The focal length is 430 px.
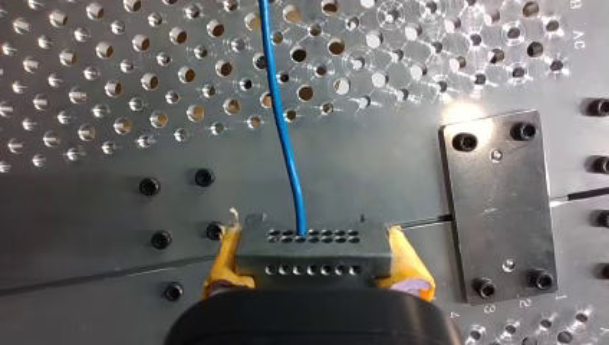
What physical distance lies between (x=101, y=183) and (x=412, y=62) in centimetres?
18.0

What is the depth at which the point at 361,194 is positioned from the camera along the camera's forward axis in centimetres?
23.6

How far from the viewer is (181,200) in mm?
239

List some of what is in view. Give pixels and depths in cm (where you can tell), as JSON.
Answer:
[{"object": "black plate", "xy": [497, 209], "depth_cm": 23.1}, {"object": "blue cable", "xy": [280, 121]}, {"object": "black connector", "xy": [312, 252], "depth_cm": 11.1}]

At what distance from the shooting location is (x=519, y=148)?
0.226 metres

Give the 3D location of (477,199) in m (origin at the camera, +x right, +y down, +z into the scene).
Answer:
(0.091, 0.008, 0.230)

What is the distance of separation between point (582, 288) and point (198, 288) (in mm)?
214

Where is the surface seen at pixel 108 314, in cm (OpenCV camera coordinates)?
(-11.3, 7.4, 24.9)

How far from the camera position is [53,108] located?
233 millimetres

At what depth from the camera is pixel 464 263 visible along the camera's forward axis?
0.236 metres

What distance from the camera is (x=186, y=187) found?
0.779 feet

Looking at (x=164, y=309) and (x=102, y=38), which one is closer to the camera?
(x=102, y=38)

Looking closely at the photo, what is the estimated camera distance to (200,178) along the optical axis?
23.5 centimetres

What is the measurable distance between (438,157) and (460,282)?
71mm

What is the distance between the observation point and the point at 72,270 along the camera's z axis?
246mm

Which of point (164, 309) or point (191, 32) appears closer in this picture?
point (191, 32)

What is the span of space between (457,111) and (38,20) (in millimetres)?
225
